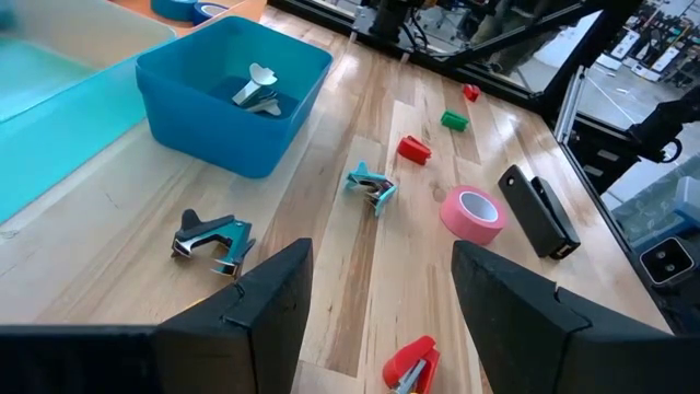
Lateral offset direction of the red stapler located at (413, 151) relative to the TCP: left or right? Right.
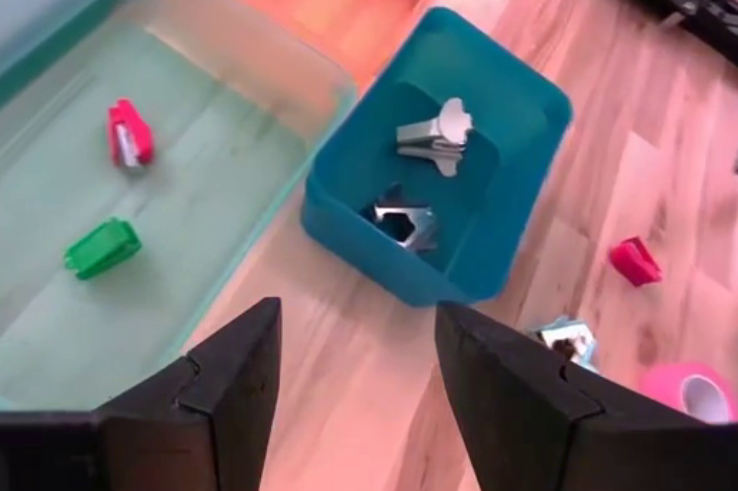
Lateral offset direction of the small green block relative to the TCP: left or right? Left.
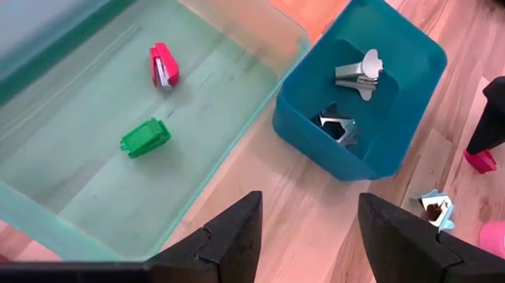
Lateral offset direction of the small green block relative to the TCP: left or right? Left.
